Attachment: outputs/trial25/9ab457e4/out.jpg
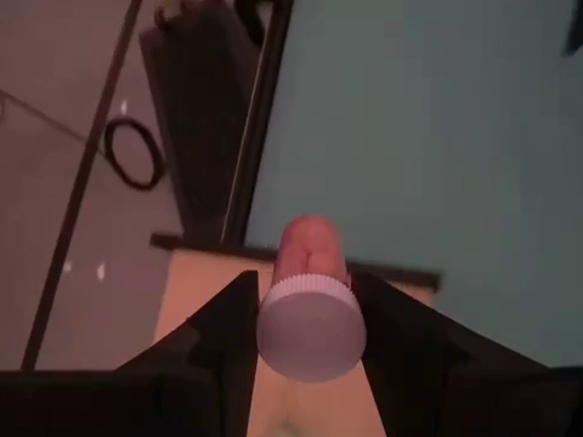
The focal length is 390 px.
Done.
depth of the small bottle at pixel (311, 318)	8.9 centimetres
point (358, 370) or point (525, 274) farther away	point (525, 274)
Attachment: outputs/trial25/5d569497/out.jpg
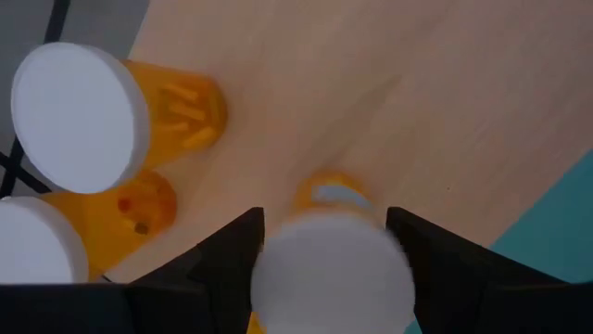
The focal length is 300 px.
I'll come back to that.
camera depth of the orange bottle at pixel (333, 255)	8.8 centimetres
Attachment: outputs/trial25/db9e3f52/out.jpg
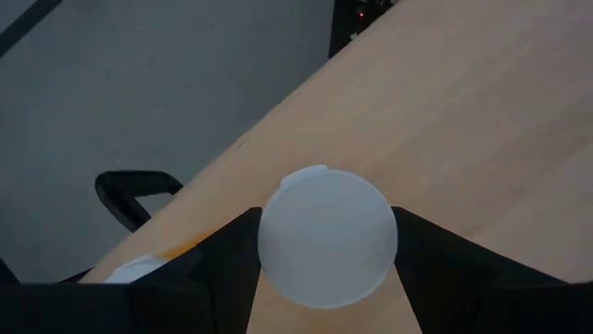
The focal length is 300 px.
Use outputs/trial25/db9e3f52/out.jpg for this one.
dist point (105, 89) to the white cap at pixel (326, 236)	138.6 centimetres
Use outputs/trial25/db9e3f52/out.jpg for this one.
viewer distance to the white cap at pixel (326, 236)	9.6 centimetres
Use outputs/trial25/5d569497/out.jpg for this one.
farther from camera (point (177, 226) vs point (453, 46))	point (177, 226)
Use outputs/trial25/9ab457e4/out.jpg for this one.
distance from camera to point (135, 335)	145.4 centimetres
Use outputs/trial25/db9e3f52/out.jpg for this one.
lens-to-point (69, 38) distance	121.3 centimetres
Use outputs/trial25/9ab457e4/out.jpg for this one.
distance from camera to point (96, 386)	3.4 centimetres
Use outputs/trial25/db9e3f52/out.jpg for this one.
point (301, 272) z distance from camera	9.6 centimetres
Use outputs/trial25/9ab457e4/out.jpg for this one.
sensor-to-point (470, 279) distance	38.6 centimetres
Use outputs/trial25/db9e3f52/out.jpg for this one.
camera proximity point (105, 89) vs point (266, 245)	point (266, 245)
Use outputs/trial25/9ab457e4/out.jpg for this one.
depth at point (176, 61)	93.0 centimetres
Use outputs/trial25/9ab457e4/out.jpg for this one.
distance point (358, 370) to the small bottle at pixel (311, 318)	18.8 centimetres
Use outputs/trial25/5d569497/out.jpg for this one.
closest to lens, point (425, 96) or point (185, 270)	point (185, 270)
